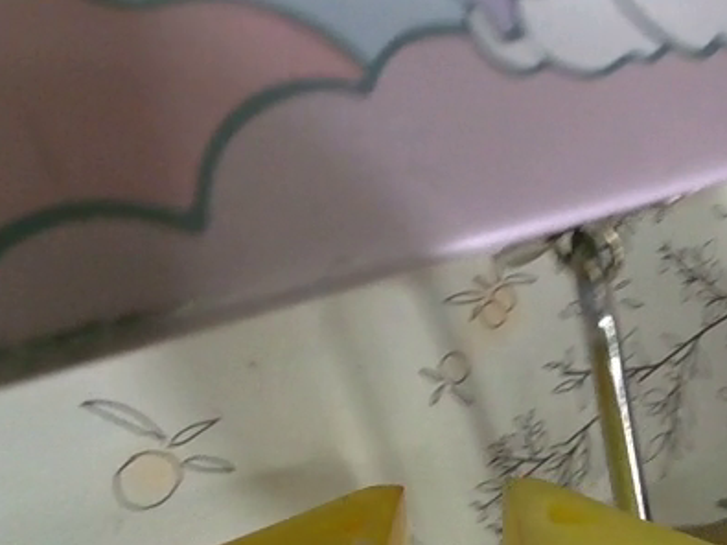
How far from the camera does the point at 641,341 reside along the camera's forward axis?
0.144 m

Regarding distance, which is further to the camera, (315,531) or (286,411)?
(286,411)

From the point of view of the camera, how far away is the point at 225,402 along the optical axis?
0.111 meters

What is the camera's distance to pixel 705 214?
0.517 feet

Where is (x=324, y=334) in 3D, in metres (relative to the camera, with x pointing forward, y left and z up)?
(0.118, 0.006, -0.010)

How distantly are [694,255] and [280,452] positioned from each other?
101 millimetres

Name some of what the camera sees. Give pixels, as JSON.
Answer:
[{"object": "shackle", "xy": [613, 383]}]

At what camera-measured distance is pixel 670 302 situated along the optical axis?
0.149 meters

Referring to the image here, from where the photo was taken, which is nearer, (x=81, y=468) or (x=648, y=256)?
(x=81, y=468)

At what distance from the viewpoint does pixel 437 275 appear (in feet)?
0.420

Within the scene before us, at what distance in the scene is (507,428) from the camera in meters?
0.129

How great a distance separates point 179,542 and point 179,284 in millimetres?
80

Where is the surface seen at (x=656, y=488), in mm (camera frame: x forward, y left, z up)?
(140, -59, -44)

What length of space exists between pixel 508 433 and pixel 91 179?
0.348 feet

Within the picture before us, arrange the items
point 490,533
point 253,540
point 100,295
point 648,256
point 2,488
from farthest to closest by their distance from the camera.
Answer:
point 648,256 → point 490,533 → point 2,488 → point 253,540 → point 100,295

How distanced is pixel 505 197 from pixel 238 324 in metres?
0.074

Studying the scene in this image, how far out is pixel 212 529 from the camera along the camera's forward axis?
0.107 metres

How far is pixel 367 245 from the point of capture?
41mm
